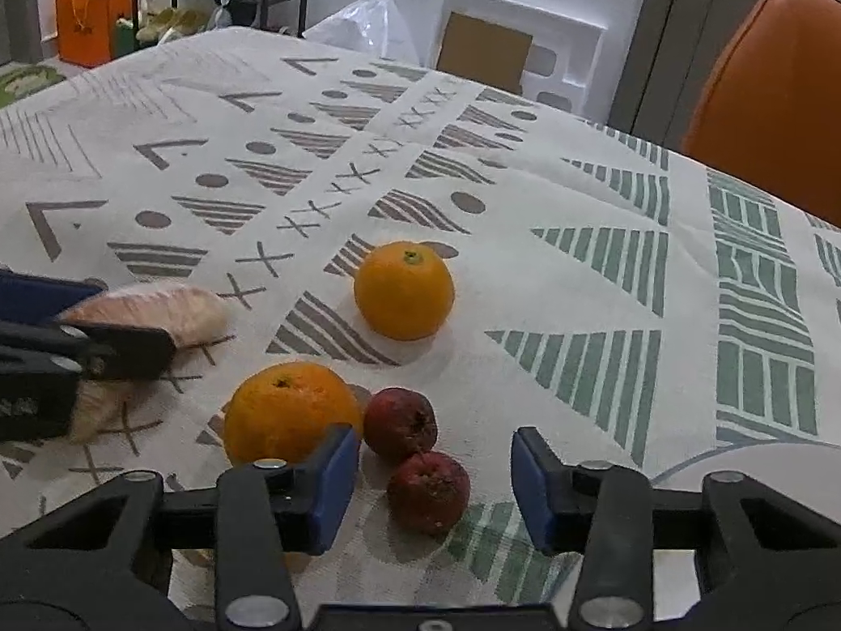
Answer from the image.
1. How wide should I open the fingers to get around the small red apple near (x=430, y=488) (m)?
Probably around 0.024 metres.
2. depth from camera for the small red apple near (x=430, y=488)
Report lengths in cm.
Approximately 16.8 centimetres.
